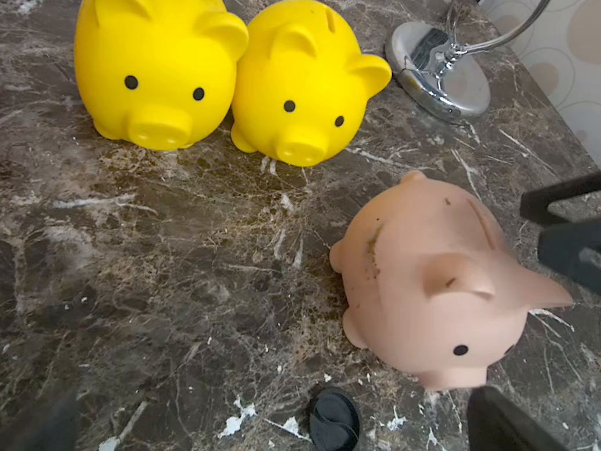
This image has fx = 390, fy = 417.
Please estimate how far the pale pink piggy bank at (443,292) lies ahead of the gripper tips along its pointing axis.
A) 8.9 centimeters
B) 4.4 centimeters
C) 2.2 centimeters
D) 1.1 centimeters
A
Looking down from my wrist, is the pale pink piggy bank at (443,292) off to my left?
A) No
B) Yes
A
Estimate how far from the lens the pig at (306,85) is.
A) 39.8 centimeters
B) 24.8 centimeters
B
